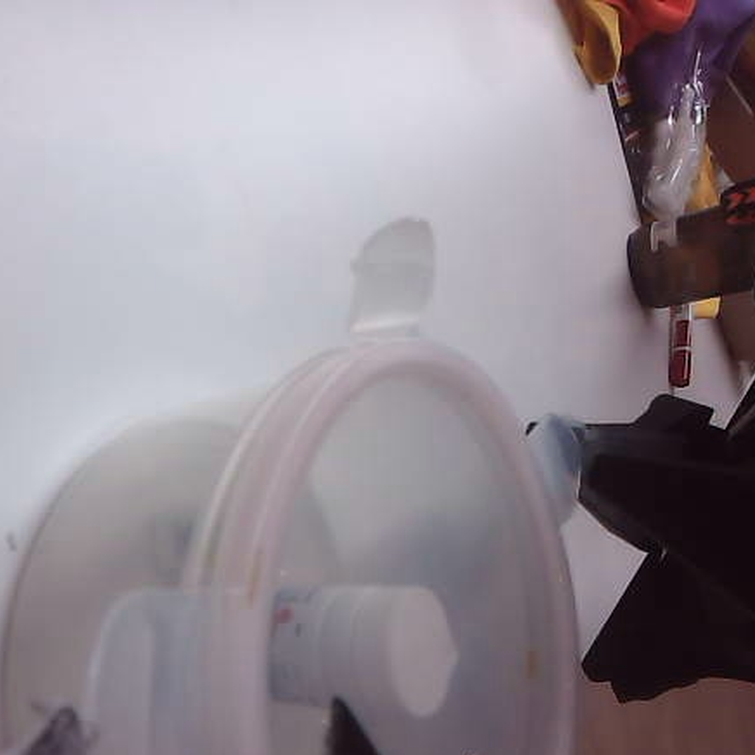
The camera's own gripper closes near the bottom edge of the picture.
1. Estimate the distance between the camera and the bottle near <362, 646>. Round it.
20 cm.
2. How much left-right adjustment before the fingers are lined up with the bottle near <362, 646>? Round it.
3 cm to the right.
